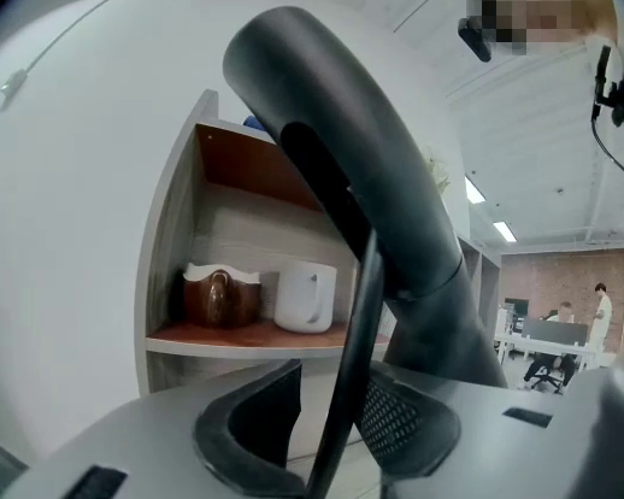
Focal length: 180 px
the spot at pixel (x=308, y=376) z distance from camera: 0.317 m
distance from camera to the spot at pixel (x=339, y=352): 0.207 m
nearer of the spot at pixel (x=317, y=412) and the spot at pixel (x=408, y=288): the spot at pixel (x=408, y=288)
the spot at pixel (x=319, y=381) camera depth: 0.323 m
